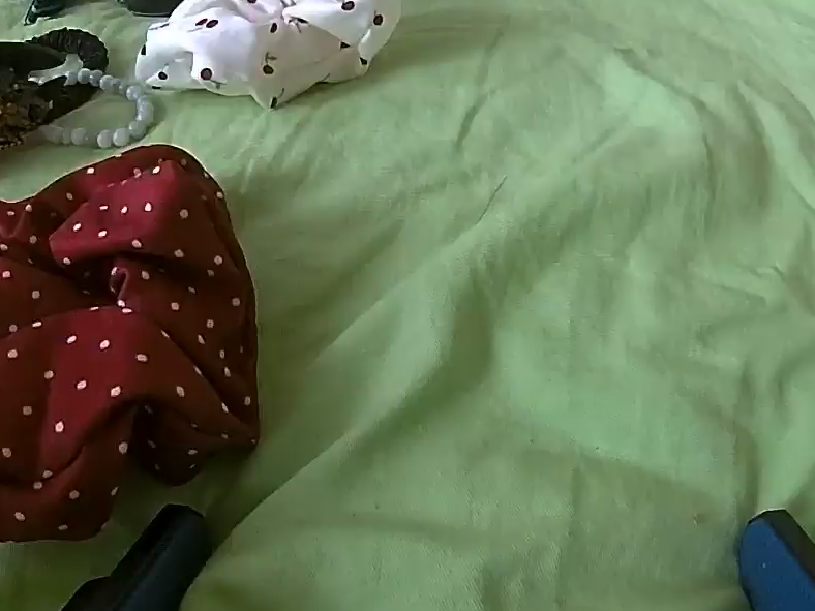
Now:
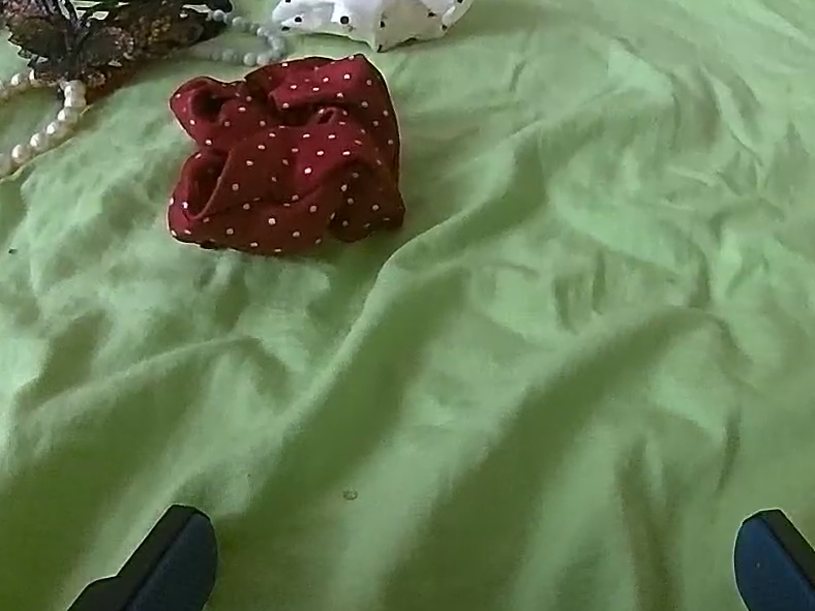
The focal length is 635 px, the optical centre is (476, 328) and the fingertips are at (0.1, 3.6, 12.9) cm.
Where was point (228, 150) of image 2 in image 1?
out of view
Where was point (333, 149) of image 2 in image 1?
[102, 376]
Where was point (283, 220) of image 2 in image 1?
[36, 513]
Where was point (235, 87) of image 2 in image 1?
[17, 221]
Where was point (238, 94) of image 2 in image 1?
[15, 238]
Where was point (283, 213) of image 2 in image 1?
[34, 503]
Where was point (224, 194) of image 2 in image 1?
out of view
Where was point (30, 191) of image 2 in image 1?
out of view
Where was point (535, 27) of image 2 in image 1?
[499, 44]
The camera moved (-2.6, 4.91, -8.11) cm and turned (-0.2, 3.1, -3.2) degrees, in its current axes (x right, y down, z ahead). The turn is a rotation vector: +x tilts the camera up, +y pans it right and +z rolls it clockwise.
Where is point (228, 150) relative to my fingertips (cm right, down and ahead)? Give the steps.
Same point in image 1: out of view, so can't triangulate
Estimated depth ~ 15.8 cm
Right of the camera ~ -6.7 cm
Down from the camera ~ -4.8 cm
Offset = (right, down, depth) - fingertips = (-6.7, -4.8, 15.8) - (0.1, 3.6, 12.9) = (-6.8, -8.4, 2.9) cm
Is that point where the fingertips would close? no
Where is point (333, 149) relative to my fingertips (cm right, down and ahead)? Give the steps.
Same point in image 1: (102, 376)
Lens distortion: too large to triangulate
Estimated depth ~ 16.5 cm
Right of the camera ~ -3.9 cm
Down from the camera ~ -4.9 cm
Offset = (right, down, depth) - fingertips = (-3.9, -4.9, 16.5) - (0.1, 3.6, 12.9) = (-4.0, -8.5, 3.6) cm
Is that point where the fingertips would close? no
